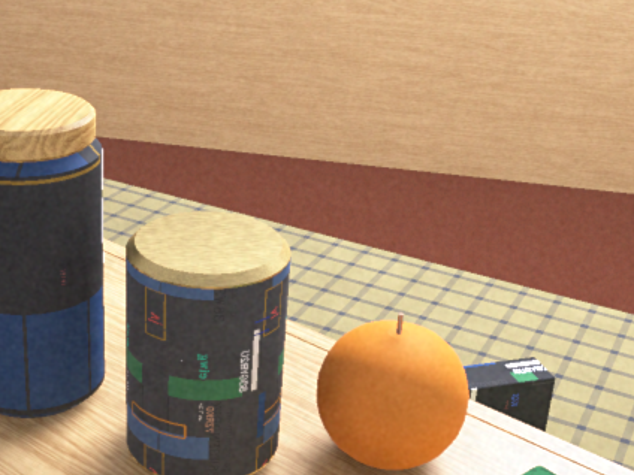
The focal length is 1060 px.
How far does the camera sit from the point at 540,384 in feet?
3.311

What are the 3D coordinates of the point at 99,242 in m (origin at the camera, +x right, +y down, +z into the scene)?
(-0.106, 0.003, 0.512)

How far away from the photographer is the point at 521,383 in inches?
39.37

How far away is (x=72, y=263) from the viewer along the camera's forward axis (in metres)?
0.495

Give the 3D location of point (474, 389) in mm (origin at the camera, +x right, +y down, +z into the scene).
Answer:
(145, 140, 984)

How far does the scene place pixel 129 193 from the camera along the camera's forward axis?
1.578 metres

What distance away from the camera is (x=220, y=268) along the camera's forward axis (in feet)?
1.466

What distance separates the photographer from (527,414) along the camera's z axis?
102.0 cm

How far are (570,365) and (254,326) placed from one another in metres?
0.827

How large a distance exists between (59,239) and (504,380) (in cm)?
60.9

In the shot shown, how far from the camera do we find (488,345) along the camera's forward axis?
1240 mm

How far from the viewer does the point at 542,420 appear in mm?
1030

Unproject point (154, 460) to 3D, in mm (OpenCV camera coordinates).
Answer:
(-74, 102, 482)

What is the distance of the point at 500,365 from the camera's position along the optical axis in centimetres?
102.5
